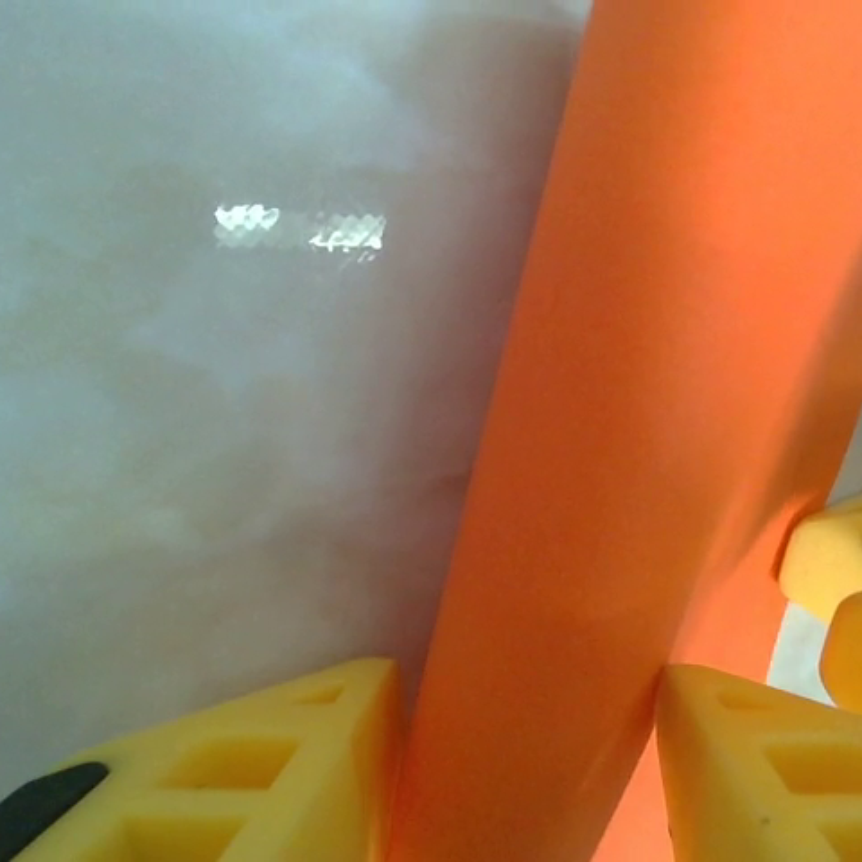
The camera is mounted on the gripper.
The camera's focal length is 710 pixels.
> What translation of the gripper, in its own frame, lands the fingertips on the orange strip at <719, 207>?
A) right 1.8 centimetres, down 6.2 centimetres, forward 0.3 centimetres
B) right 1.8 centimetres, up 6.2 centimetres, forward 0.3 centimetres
B
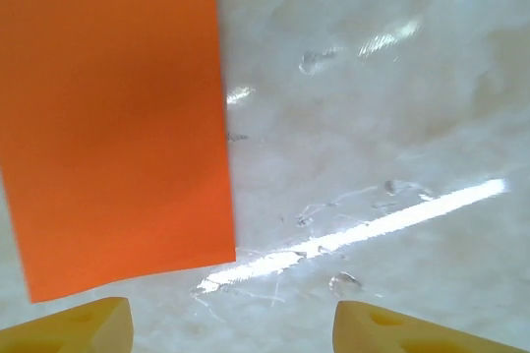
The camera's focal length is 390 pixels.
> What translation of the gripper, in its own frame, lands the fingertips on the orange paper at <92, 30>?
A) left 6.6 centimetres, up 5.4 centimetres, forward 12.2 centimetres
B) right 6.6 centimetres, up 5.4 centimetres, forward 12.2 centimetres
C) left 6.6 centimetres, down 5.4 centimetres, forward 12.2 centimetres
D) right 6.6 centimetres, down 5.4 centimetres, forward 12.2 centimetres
A
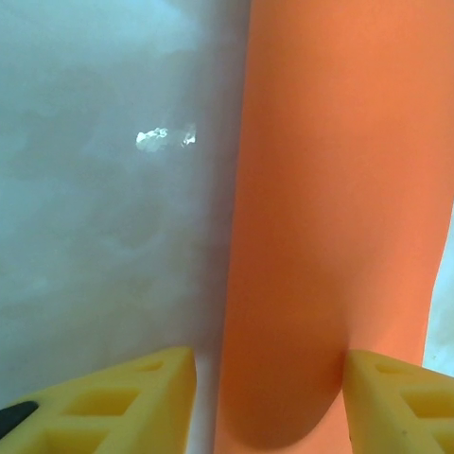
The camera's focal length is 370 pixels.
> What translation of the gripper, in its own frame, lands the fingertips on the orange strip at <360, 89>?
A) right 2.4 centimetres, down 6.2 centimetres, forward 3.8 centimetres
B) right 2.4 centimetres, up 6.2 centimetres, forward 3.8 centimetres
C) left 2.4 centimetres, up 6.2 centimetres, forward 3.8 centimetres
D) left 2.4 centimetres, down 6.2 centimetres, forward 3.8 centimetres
B
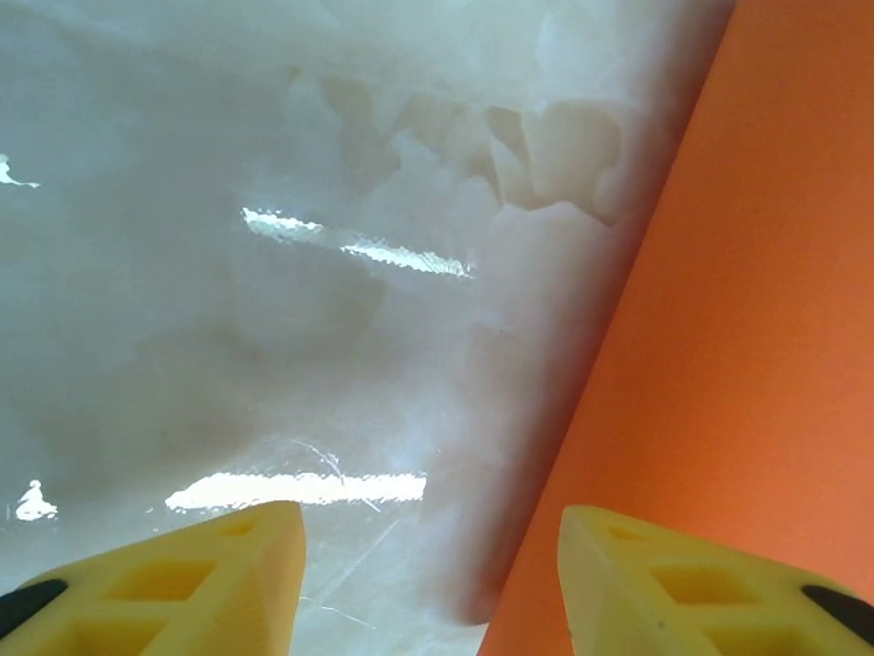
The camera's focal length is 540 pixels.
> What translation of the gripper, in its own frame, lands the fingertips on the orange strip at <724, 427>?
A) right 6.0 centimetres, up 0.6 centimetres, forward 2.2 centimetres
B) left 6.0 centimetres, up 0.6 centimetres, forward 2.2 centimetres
A
